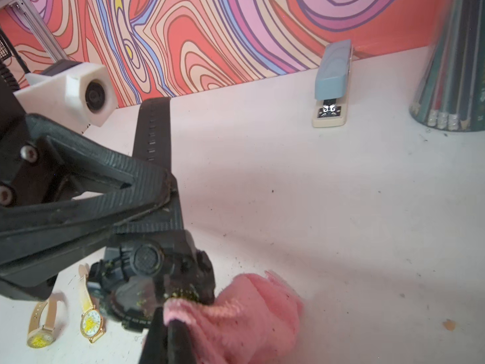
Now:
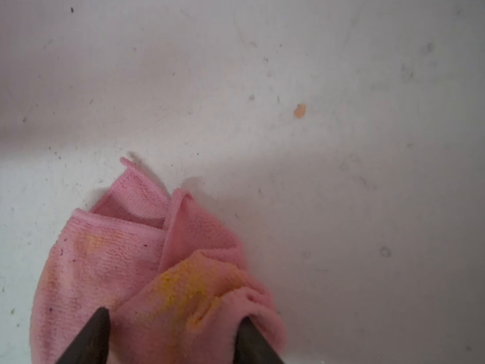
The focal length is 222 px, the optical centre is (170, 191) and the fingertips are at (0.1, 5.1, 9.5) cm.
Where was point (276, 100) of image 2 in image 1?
[425, 306]
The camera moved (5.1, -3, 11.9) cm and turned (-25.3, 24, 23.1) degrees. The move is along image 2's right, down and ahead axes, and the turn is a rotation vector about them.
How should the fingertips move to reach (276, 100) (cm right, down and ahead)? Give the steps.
Same point in image 1: (425, 306)
Lens distortion: small, but non-square pixels can throw off triangulation
Depth by eye ~ 12.4 cm
Right of the camera ~ 5.9 cm
Down from the camera ~ -4.8 cm
Offset = (right, down, depth) - fingertips = (5.9, -4.8, 12.4) - (0.1, 5.1, 9.5) = (5.8, -9.9, 2.9) cm
Between the fingers? no
